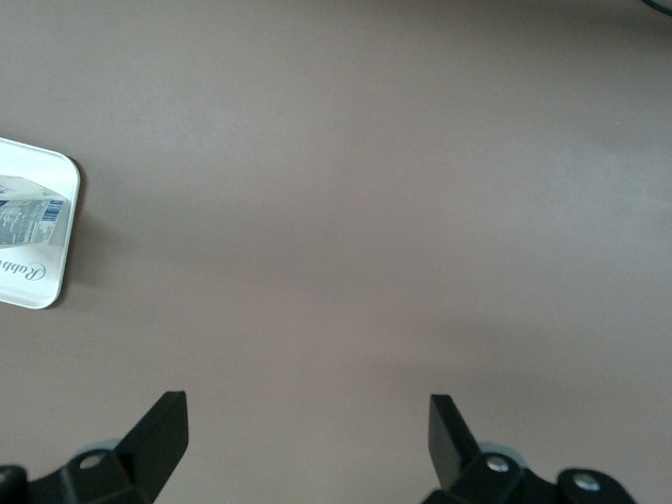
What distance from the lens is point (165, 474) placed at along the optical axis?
0.432ft

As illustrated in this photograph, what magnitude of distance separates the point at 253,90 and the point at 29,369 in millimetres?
514

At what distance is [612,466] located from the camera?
59.9 cm

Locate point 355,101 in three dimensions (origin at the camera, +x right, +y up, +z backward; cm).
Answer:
(2.6, 20.0, -54.5)

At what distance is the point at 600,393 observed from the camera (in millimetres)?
589

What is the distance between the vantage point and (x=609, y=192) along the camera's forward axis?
1.823 feet

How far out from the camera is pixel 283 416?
600 mm

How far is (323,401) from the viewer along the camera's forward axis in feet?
1.956

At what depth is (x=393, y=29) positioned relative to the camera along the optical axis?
1.751ft

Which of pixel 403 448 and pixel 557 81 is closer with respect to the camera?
pixel 557 81

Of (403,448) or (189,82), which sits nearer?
(189,82)

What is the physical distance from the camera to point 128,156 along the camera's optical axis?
0.558 metres

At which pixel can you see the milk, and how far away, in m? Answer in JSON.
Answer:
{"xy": [29, 217], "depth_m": 0.515}

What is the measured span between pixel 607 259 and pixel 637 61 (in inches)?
10.43

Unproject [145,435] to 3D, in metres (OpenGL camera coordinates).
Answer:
(-0.055, -0.053, -0.119)

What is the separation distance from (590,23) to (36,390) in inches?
36.28

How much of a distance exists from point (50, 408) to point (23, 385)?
5.1 cm
